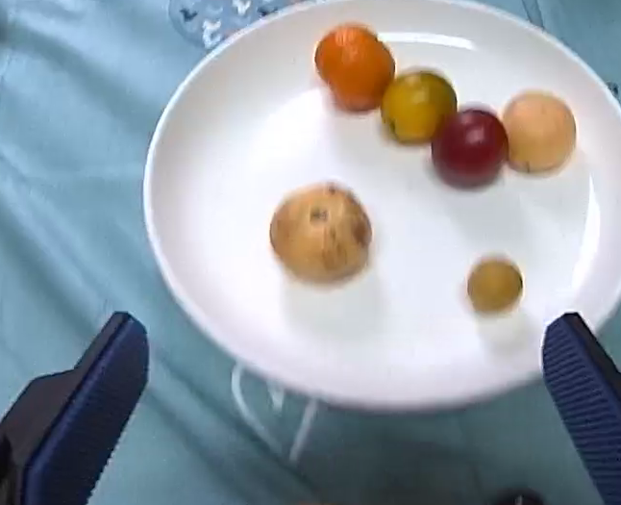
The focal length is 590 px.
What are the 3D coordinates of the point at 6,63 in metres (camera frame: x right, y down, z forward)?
(-0.235, -0.135, 0.392)

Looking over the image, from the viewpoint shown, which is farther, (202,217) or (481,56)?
(481,56)

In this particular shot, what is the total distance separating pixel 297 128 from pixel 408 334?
0.14 meters

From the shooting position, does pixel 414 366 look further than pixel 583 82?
No

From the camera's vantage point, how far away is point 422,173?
0.31m

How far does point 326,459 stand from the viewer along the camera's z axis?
24.6cm

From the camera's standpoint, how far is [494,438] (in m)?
0.24

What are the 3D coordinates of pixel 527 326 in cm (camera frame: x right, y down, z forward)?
(9.8, 3.6, 25.7)

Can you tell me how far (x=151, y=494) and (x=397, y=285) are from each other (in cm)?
15.1

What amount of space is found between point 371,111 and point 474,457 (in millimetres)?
197

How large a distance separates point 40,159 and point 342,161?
18.9 cm

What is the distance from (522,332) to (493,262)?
36 millimetres

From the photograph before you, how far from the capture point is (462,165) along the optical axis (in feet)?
0.92

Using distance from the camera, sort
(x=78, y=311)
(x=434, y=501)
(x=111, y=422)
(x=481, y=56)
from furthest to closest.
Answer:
(x=481, y=56), (x=78, y=311), (x=434, y=501), (x=111, y=422)

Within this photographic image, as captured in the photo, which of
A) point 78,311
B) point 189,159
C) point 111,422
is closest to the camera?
point 111,422

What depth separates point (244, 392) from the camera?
0.26 metres

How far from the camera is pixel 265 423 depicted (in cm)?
25.6

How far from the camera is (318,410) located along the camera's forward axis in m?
0.26

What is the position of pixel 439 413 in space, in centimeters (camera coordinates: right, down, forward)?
(5.5, 7.1, 24.8)

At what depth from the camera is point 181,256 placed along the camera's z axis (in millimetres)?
270

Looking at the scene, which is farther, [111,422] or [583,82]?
[583,82]

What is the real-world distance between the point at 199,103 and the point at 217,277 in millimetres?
104

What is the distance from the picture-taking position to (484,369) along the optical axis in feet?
0.79
